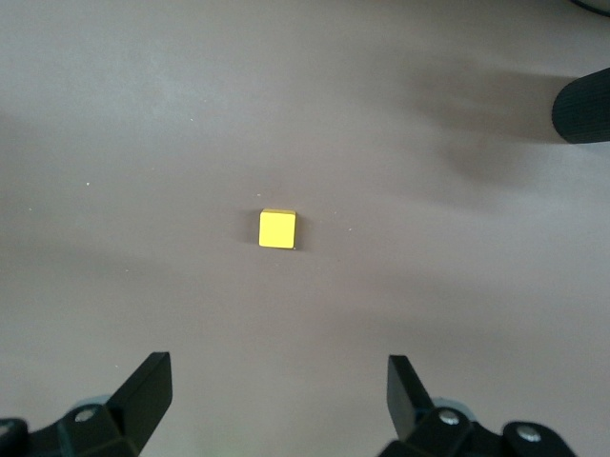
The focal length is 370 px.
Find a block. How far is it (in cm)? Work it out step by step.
Location: (278, 223)
Edge pixels: (276, 246), (278, 209)
Span in pixels = sqrt((278 - 276)^2 + (246 - 209)^2) = 37 px
True span: about 5.3 cm
Depth = focal length * true span / span in pixels = 370 * 5.3 / 37 = 53.0 cm
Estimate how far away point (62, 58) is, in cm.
53.8
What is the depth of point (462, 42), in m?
0.53
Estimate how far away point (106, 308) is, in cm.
60.2
